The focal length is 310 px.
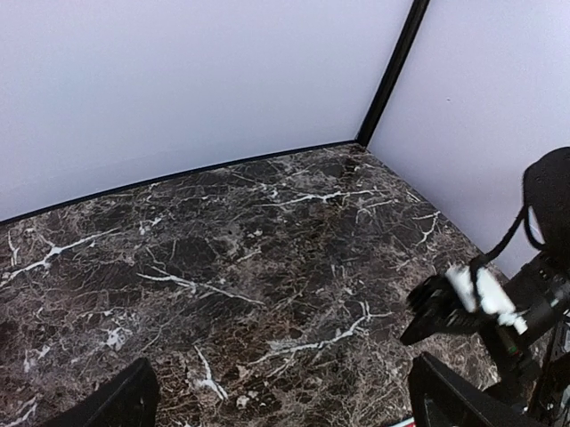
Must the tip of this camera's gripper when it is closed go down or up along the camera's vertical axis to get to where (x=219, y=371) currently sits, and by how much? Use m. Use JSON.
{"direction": "down", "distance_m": 0.120}

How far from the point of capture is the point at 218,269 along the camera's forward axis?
1.338 feet

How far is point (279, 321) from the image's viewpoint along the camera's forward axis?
14.64 inches

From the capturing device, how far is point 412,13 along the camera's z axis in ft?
2.01

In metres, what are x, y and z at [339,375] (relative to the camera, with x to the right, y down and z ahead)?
(0.076, 0.196, 0.333)

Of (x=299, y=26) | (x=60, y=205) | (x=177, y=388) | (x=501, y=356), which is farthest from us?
(x=299, y=26)

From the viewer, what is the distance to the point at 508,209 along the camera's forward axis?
0.58 m

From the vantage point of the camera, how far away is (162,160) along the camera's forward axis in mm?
520

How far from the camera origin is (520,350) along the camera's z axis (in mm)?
148

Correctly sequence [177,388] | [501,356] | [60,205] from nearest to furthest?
[501,356]
[177,388]
[60,205]

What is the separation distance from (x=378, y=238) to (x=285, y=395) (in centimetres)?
33.3

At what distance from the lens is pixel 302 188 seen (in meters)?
0.59

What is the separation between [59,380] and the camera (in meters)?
0.24

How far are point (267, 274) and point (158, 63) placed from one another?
0.35m

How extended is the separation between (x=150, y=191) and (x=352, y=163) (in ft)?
1.53

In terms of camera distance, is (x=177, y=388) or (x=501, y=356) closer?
(x=501, y=356)

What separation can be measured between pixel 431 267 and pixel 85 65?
655mm

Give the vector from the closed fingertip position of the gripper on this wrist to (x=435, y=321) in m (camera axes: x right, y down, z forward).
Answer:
(0.088, 0.007, 0.059)

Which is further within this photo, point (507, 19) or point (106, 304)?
point (507, 19)

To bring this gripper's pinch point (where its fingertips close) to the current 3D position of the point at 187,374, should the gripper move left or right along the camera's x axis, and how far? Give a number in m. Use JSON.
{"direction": "left", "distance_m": 0.101}

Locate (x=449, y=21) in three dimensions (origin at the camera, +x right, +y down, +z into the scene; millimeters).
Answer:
(422, -475, 565)

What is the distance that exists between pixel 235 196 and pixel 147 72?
254 millimetres

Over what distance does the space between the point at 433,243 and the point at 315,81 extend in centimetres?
42.2

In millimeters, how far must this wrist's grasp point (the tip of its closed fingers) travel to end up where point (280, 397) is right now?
255

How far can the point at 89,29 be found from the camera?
0.967ft

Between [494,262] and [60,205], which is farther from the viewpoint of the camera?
[494,262]

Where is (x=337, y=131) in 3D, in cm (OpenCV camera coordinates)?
(15.9, -22.4, 79.0)
